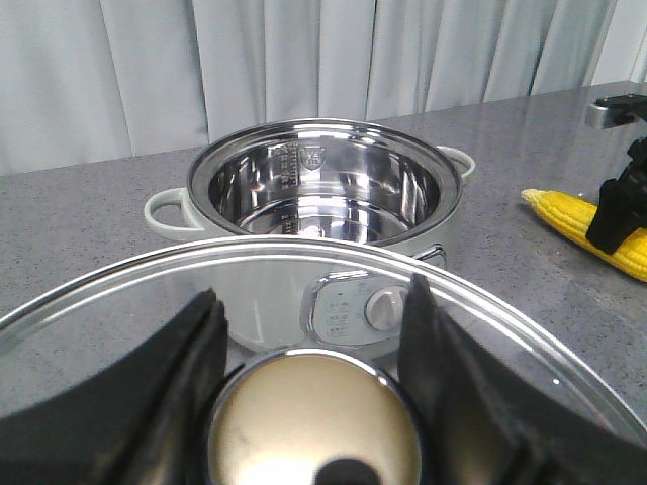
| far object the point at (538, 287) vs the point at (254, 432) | the point at (538, 287) |
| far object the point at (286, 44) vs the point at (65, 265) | the point at (286, 44) |
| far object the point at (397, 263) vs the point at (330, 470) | the point at (397, 263) |
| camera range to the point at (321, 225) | 527 millimetres |
